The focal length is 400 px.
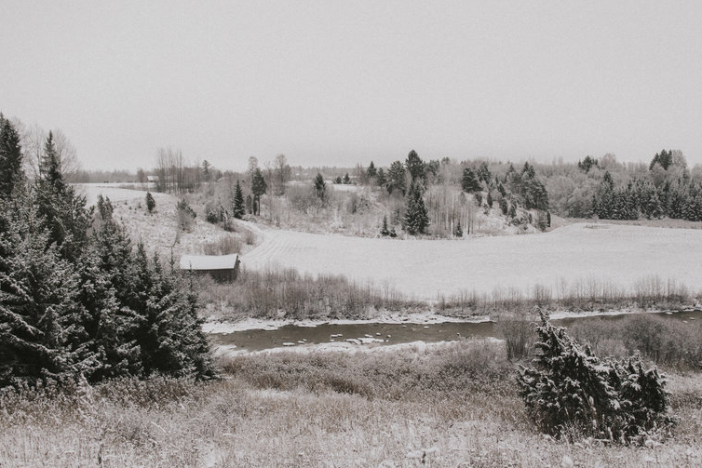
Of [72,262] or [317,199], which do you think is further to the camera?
[317,199]

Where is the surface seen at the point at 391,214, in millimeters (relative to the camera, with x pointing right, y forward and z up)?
(7852, 73628, 3589)

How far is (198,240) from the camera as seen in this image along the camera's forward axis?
55.7 m

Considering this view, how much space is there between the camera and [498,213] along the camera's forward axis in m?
75.6

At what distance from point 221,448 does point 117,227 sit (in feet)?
36.0

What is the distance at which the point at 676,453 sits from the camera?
5.34 metres

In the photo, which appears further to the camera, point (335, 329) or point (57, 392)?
point (335, 329)

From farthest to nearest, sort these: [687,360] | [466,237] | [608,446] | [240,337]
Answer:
[466,237], [240,337], [687,360], [608,446]

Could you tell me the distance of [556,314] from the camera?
29553 millimetres

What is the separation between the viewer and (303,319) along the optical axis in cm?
3199

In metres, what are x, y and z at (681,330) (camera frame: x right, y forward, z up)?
(19.33, 21.17, -5.68)

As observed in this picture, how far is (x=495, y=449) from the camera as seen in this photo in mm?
5782

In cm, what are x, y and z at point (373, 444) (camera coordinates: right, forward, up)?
(42, 671, -356)

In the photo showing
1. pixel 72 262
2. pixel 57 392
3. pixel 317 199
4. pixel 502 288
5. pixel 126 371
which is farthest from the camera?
pixel 317 199

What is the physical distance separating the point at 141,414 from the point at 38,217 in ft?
59.3

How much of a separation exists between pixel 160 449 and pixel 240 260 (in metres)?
41.6

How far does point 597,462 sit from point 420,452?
8.17 feet

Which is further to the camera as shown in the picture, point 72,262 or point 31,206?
point 31,206

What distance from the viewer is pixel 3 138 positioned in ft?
133

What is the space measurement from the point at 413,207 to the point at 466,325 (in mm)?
41166

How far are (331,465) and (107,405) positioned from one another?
17.3 feet

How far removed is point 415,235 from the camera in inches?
2655

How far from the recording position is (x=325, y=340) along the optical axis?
27.4 m
